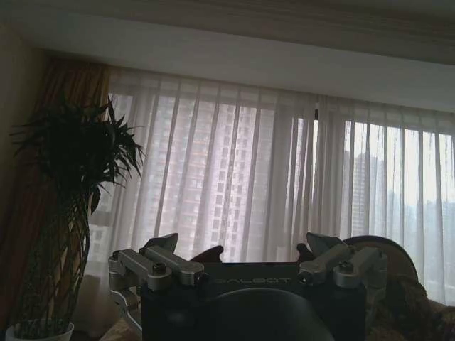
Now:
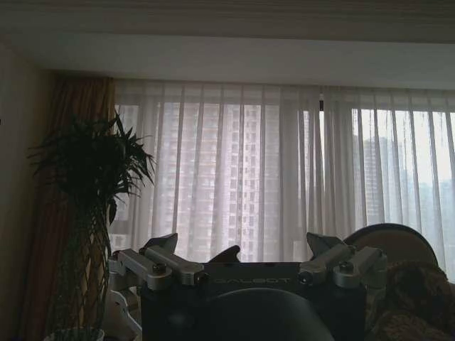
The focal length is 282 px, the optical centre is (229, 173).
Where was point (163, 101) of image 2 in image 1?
[158, 94]
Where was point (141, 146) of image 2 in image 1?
[131, 136]
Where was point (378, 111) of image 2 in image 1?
[371, 125]
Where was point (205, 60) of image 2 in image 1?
[205, 56]
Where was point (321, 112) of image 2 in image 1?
[316, 121]
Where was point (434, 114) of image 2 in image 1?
[424, 133]
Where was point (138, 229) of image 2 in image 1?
[120, 221]
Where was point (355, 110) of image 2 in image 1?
[349, 122]
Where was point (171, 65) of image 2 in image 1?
[170, 58]
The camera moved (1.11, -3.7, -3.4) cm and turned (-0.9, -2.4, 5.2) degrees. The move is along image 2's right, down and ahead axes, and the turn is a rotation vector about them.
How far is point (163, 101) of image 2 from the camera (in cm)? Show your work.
Same point in image 1: (158, 94)
Lens distortion: small
With the camera's turn undone = (158, 94) rotated by (0.9, 2.4, -5.2) degrees = (163, 96)
Shift in y = 96 - 101 = -5 px, too small to triangulate
Depth ≈ 265.6 cm
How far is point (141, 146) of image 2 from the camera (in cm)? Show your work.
Same point in image 1: (131, 136)
Lens distortion: small
With the camera's turn undone = (131, 136) rotated by (0.9, 2.4, -5.2) degrees = (141, 140)
Shift in y = 140 - 146 = -6 px, too small to triangulate
Depth ≈ 199.3 cm
